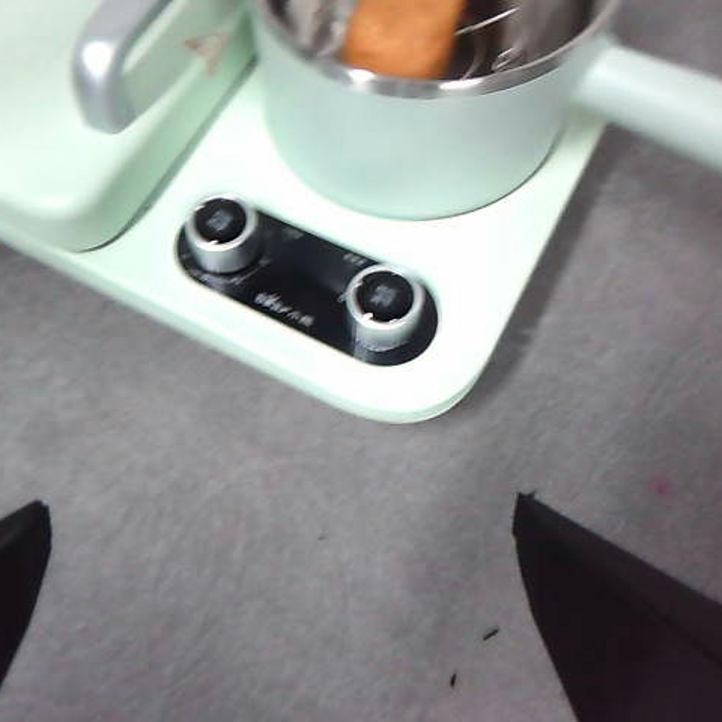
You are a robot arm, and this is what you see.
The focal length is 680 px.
Q: The orange-brown potato at (403,35), left or right of the fingertips, and how much?
A: right 5.1 cm
B: left 5.1 cm
A: A
Q: My hand camera: how far up or down to the orange-brown potato at (403,35) from my aim?
A: down 9.5 cm
B: up 9.5 cm
A: B
Q: Tell me the along-axis distance from the gripper's tips to the orange-brown potato at (403,35).
A: 11.8 cm
B: 3.7 cm
C: 21.2 cm
D: 6.6 cm
A: C
